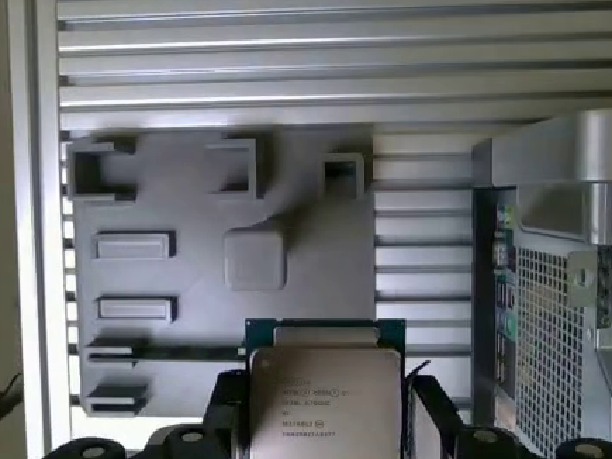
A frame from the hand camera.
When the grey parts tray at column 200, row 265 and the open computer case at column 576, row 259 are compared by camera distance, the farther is the grey parts tray.
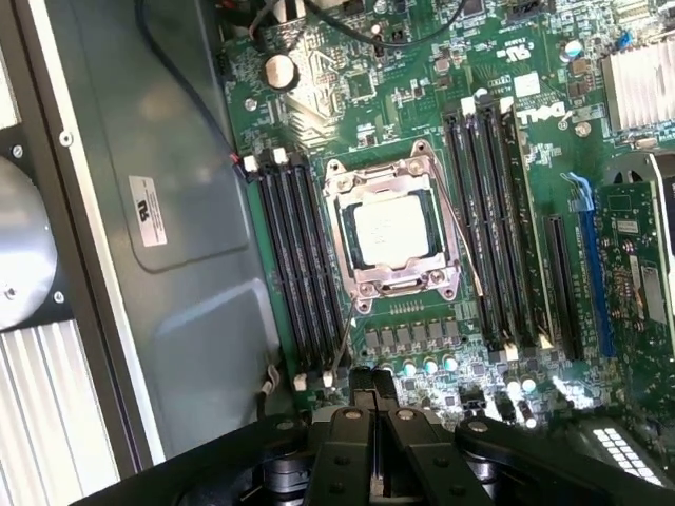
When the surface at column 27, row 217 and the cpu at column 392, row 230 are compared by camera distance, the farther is the surface at column 27, row 217.
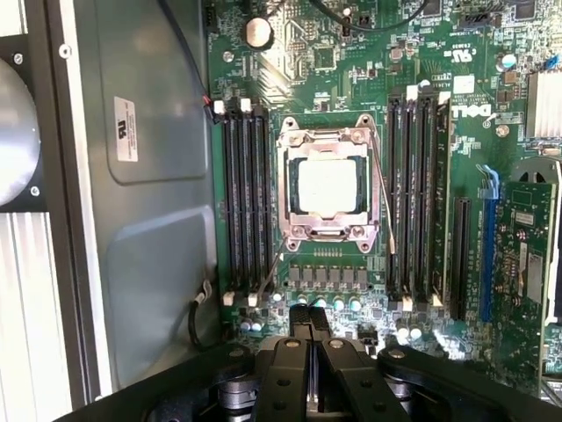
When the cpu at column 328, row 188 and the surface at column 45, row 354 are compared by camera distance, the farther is the surface at column 45, row 354.
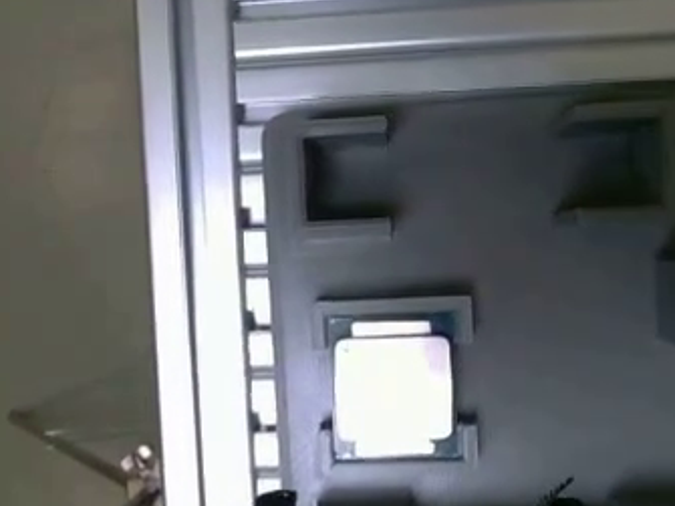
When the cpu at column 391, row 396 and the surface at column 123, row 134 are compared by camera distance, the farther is the surface at column 123, row 134.
